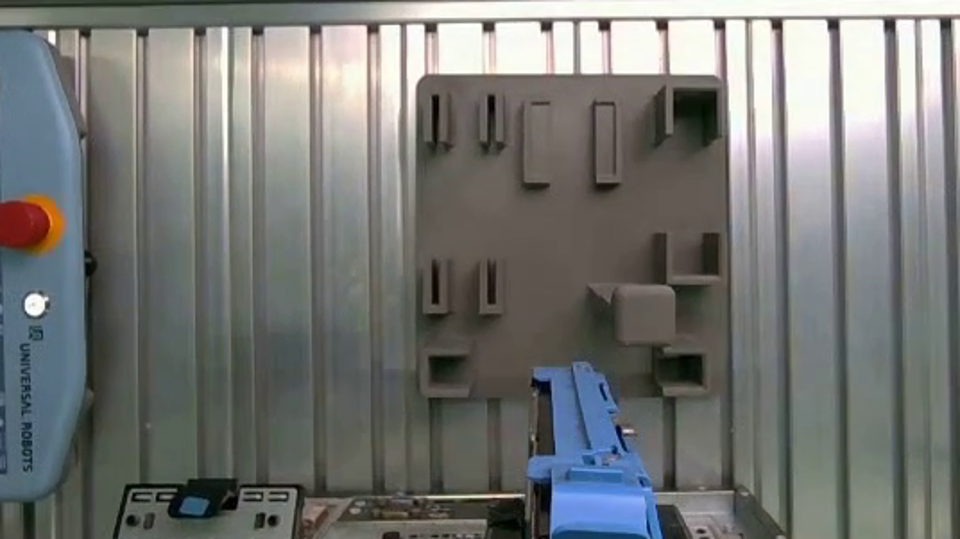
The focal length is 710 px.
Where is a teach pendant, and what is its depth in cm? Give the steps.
Location: (25, 282)
Edge pixels: (28, 33), (28, 500)
Span in pixels = 500 - 33 = 467 px
True span ~ 29.1 cm
Depth = focal length * true span / span in pixels = 710 * 29.1 / 467 = 44.2 cm
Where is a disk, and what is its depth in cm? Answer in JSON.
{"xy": [588, 486], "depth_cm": 12.6}
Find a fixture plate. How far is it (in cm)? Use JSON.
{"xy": [572, 233], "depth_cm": 47.4}
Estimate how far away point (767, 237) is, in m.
0.49
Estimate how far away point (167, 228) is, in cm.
47.9
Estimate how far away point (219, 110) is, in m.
0.48
